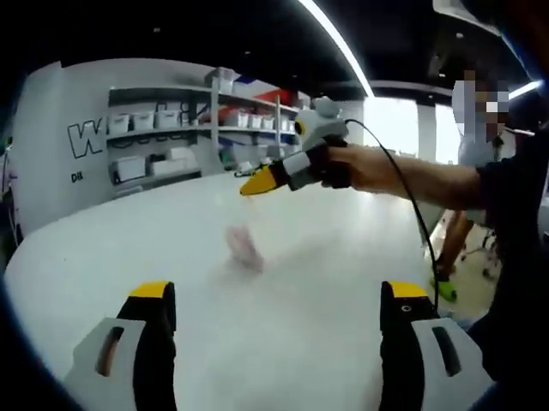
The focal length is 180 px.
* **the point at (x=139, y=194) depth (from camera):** 2.6 feet.
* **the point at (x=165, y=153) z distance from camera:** 7.4 feet.
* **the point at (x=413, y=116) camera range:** 11.2 feet.
